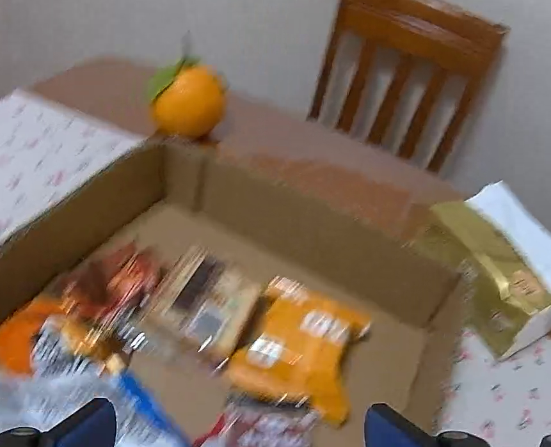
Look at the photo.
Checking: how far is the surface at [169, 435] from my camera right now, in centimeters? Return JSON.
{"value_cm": 22.0}

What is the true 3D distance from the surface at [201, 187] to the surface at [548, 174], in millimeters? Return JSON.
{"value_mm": 1055}

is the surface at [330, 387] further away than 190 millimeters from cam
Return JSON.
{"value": true}

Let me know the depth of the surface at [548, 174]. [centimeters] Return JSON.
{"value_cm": 109.2}

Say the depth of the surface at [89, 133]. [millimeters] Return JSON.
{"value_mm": 480}

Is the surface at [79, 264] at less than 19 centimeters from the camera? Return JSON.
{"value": false}

